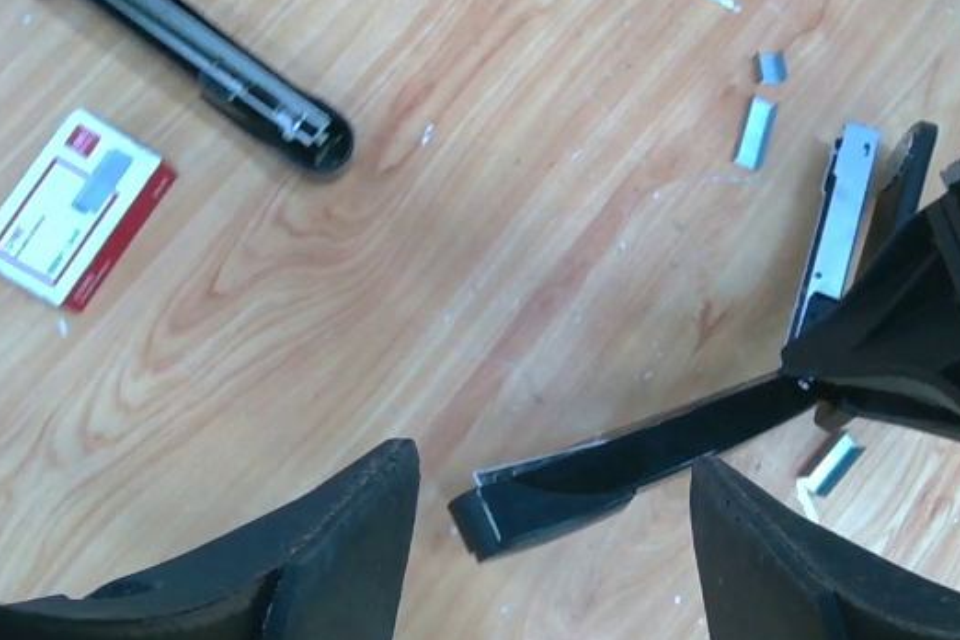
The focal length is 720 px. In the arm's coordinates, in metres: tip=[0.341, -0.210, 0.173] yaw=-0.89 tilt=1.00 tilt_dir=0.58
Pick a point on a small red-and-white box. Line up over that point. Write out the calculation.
Small red-and-white box: at (94, 184)
Spot straight below the gripper: (498, 459)
Offset right in the picture ≈ -0.159 m
Offset up in the picture ≈ 0.101 m
Picture right, in the arm's axes = (cos(yaw), sin(yaw)) = (cos(-0.89), sin(-0.89)) = (0.629, -0.777)
Picture up, in the arm's axes = (-sin(yaw), cos(yaw)) = (0.777, 0.629)
Move = offset right * picture right + offset up * picture up = -0.159 * (0.629, -0.777) + 0.101 * (0.777, 0.629) = (-0.022, 0.187) m
Target = tip + move = (0.341, -0.210) + (-0.022, 0.187) = (0.319, -0.023) m
Distance to move = sqrt((-0.022)^2 + 0.187^2) = 0.188 m
Lined up to begin with (within 0.02 m)? 0.188 >= 0.02, so no
